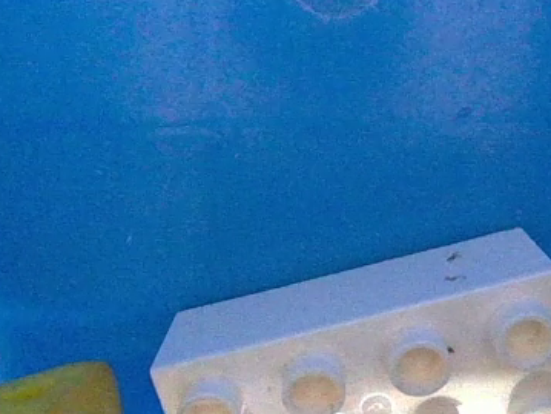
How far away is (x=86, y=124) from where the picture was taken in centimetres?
10.2

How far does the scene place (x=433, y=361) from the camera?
0.292 ft

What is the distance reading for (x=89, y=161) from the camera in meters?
0.104

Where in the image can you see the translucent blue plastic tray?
(329,105)

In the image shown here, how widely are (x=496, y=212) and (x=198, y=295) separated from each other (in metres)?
0.054

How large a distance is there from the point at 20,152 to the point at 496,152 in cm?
7.9

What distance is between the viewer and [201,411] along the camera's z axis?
0.095m

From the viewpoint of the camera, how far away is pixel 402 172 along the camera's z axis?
3.97 inches

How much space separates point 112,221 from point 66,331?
0.075 ft

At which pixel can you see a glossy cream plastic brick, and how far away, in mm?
[373,390], 92 mm

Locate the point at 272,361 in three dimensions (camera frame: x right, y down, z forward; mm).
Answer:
(0, 23, 92)

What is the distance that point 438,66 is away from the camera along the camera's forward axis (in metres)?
0.095

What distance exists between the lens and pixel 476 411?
0.091m

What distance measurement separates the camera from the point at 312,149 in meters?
0.101

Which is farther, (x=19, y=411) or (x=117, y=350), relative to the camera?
(x=117, y=350)

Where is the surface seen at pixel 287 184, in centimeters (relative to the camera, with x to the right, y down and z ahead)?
(0.2, -0.4, 10.3)

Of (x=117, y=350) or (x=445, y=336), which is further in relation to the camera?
(x=117, y=350)
